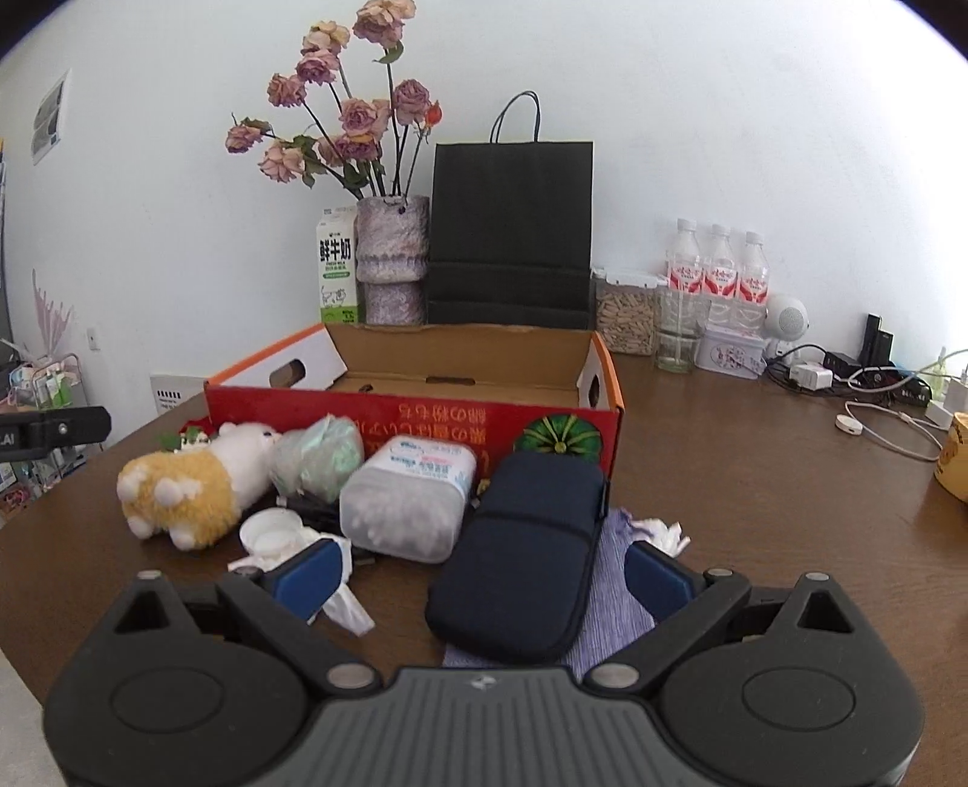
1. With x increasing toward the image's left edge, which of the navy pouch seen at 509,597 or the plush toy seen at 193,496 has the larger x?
the plush toy
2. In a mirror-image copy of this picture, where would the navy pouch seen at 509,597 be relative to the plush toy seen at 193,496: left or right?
left
